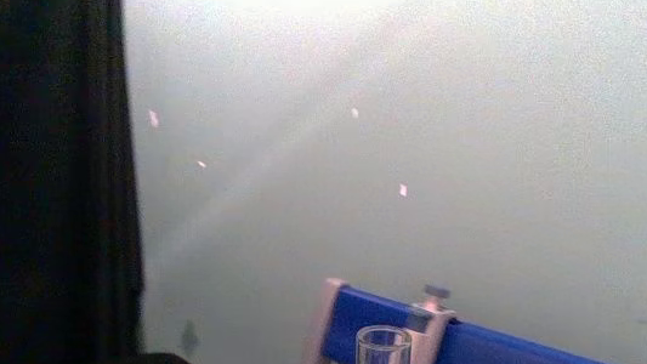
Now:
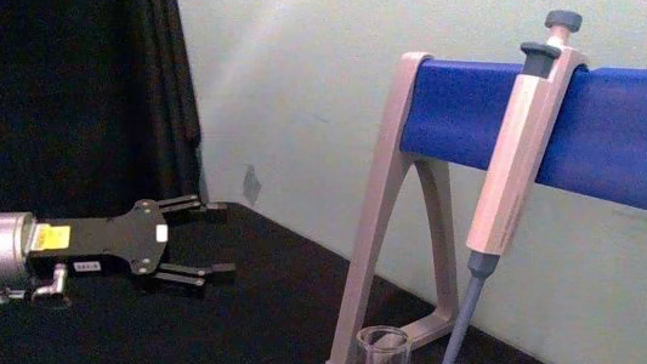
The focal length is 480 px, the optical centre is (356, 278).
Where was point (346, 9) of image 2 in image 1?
[283, 212]
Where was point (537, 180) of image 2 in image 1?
out of view
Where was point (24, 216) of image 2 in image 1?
out of view
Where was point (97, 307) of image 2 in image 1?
out of view
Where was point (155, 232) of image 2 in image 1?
out of view
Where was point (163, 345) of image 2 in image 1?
out of view
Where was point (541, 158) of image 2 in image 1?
out of view
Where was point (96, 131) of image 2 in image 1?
[38, 283]
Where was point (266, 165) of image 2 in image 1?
[204, 324]
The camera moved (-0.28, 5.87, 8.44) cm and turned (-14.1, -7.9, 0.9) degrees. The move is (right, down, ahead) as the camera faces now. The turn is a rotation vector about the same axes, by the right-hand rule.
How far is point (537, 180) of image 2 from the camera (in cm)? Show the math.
In image 1: out of view, so can't triangulate
Depth ≈ 28.7 cm
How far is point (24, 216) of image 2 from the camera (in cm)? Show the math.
In image 1: out of view, so can't triangulate
Depth ≈ 35.5 cm
